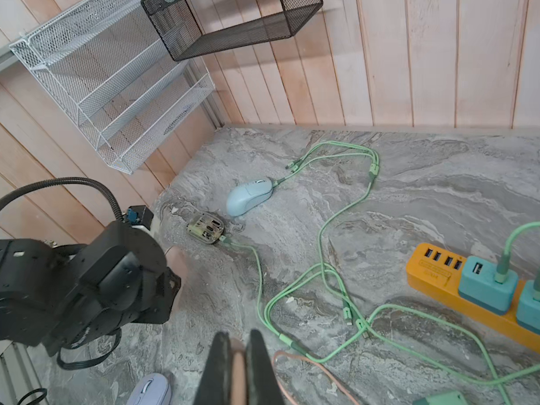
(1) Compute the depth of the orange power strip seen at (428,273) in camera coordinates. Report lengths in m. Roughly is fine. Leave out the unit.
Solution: 0.39
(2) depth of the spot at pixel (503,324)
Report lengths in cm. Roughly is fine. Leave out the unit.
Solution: 34
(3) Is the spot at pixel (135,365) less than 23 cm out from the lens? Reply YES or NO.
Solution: NO
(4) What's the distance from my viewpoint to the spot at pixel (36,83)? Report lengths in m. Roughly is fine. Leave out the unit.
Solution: 0.55
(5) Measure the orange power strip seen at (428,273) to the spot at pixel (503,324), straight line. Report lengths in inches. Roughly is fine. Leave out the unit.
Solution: 3
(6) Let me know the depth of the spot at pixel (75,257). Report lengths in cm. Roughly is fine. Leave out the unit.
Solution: 27
